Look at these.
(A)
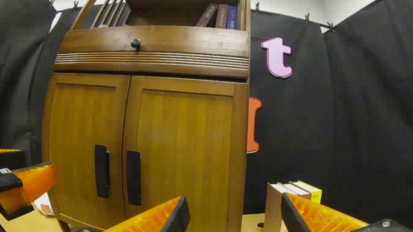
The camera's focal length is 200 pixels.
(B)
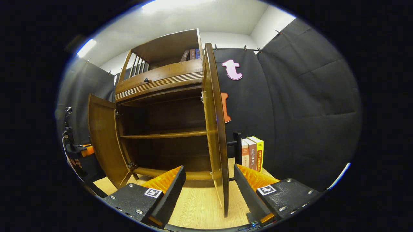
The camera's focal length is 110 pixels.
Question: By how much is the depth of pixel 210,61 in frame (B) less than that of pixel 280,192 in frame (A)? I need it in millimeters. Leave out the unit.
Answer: 382

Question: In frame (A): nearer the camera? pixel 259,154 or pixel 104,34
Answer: pixel 104,34

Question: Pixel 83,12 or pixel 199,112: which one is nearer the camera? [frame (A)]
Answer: pixel 199,112

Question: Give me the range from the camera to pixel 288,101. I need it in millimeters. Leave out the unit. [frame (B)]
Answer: 748

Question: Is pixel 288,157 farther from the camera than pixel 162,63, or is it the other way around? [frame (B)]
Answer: pixel 162,63

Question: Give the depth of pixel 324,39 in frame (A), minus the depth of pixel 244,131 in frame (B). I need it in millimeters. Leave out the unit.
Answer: 165

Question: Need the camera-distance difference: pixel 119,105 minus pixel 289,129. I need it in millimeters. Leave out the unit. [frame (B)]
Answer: -270

